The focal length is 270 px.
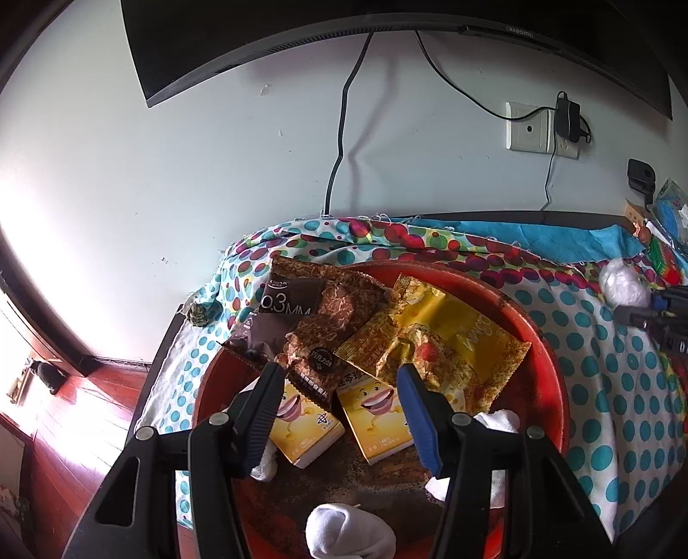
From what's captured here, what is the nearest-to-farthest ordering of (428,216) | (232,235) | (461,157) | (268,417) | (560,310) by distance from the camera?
(268,417), (560,310), (461,157), (428,216), (232,235)

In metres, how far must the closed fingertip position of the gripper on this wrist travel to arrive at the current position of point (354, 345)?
0.076

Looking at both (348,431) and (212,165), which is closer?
(348,431)

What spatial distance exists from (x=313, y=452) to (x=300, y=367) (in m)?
0.069

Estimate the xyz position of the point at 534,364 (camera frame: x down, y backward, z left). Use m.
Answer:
(0.061, -0.188, -0.178)

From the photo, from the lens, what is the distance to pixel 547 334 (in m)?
0.222

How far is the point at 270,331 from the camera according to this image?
0.687 feet

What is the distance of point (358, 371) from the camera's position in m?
0.213

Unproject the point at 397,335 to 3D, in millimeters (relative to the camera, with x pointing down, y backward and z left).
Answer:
(31, -210, -47)

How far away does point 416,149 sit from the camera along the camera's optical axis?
0.352m

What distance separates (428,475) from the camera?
166 mm

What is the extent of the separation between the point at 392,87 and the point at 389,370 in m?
0.368

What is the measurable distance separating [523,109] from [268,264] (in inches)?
18.62

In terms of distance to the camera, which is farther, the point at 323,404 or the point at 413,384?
the point at 323,404

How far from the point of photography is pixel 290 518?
15.6 cm

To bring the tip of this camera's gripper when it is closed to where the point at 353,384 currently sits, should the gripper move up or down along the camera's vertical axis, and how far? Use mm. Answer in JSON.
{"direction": "down", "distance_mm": 36}

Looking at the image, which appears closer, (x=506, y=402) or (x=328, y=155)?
(x=506, y=402)

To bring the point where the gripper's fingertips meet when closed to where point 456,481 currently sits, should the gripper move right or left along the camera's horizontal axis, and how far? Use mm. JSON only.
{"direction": "right", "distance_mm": 29}

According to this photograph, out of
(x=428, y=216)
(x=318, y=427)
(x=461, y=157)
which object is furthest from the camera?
(x=428, y=216)

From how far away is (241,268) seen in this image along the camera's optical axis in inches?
14.63

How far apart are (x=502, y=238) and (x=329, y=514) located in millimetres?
402

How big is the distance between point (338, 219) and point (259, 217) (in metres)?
0.163

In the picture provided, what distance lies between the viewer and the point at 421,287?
0.241 m

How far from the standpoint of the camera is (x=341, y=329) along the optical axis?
0.702 ft

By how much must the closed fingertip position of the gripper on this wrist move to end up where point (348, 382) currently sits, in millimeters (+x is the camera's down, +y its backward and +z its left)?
(34, -78, -7)

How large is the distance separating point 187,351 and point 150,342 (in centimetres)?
51.2

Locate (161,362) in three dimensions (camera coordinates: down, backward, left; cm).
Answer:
(15.0, -49.7, 41.0)
